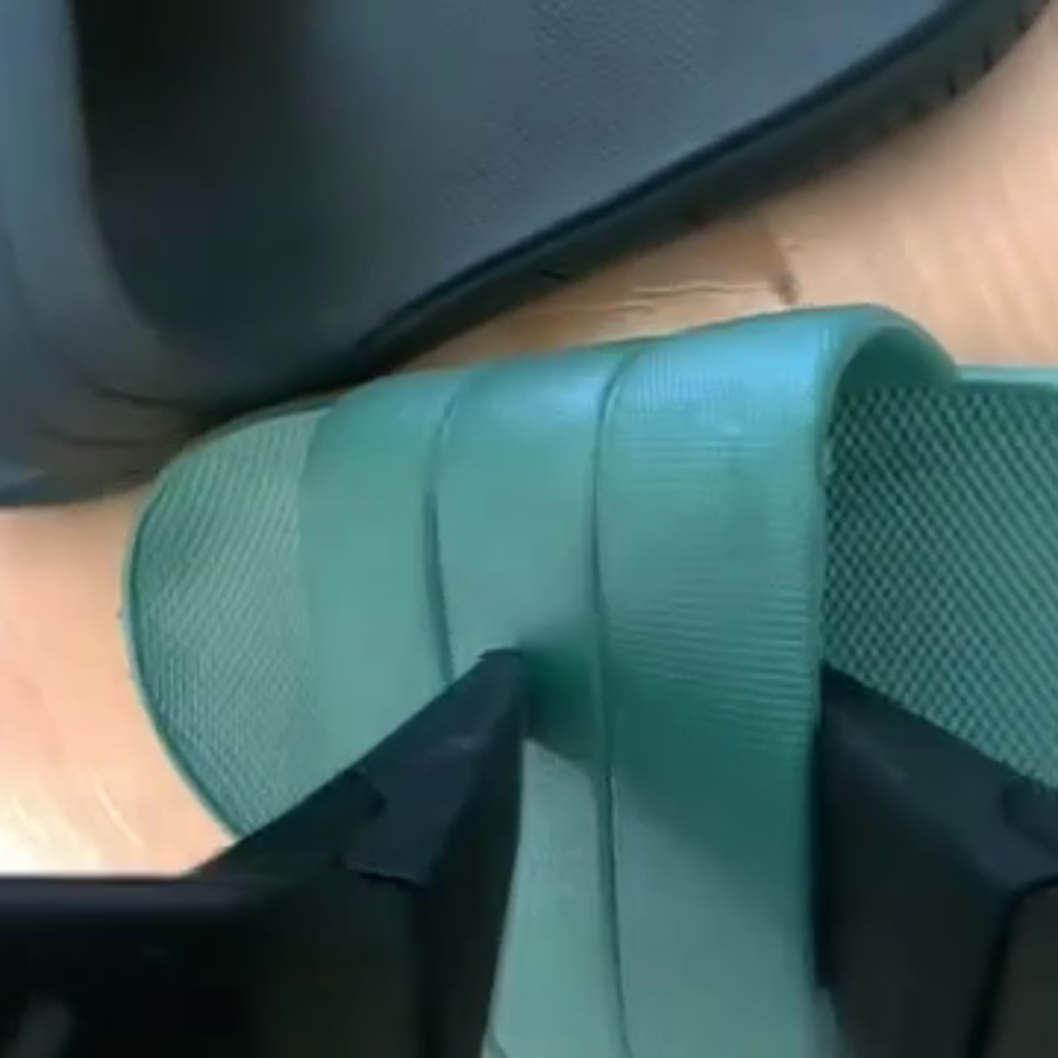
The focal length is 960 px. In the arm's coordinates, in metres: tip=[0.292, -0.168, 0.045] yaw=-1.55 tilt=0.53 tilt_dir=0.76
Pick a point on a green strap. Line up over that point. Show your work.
Green strap: pixel (665, 559)
Going straight down, the gripper lands at: (628, 707)
Offset right in the picture: about 0.009 m
Offset up in the picture: about 0.017 m
Picture right, in the arm's axes = (cos(yaw), sin(yaw)) = (cos(-1.55), sin(-1.55)) = (0.021, -1.000)
Picture up, in the arm's axes = (-sin(yaw), cos(yaw)) = (1.000, 0.021)
Move = offset right * picture right + offset up * picture up = 0.009 * (0.021, -1.000) + 0.017 * (1.000, 0.021) = (0.017, -0.009) m
Target = tip + move = (0.292, -0.168) + (0.017, -0.009) = (0.309, -0.177) m
Length of the move = sqrt(0.017^2 + (-0.009)^2) = 0.019 m
Lined up to begin with (within 0.02 m)? 0.019 < 0.02, so yes
